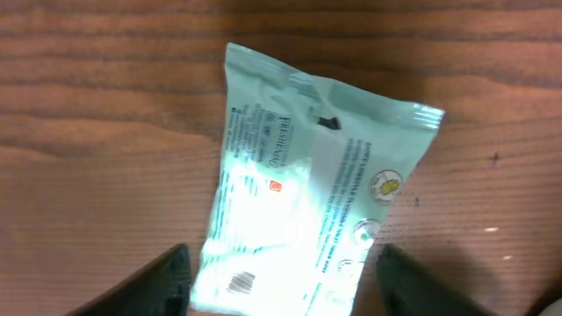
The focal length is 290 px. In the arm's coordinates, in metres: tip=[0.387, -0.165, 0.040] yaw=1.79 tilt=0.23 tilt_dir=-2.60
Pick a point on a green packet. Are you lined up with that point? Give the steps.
Green packet: at (327, 143)
Going straight down, the gripper lands at: (285, 224)
Offset right in the image ≈ 0.015 m
Offset up in the image ≈ 0.036 m
Image right, in the arm's axes = (cos(yaw), sin(yaw)) = (cos(1.79), sin(1.79)) = (-0.217, 0.976)
Image up, in the arm's axes = (-sin(yaw), cos(yaw)) = (-0.976, -0.217)
Move = offset right × image right + offset up × image up = 0.015 × (-0.217, 0.976) + 0.036 × (-0.976, -0.217) = (-0.038, 0.007) m
Target = tip + move = (0.387, -0.165) + (-0.038, 0.007) = (0.349, -0.158) m
Distance to move = √((-0.038)² + 0.007²) = 0.039 m
Lined up (within 0.02 m)? 0.039 ≥ 0.02, so no
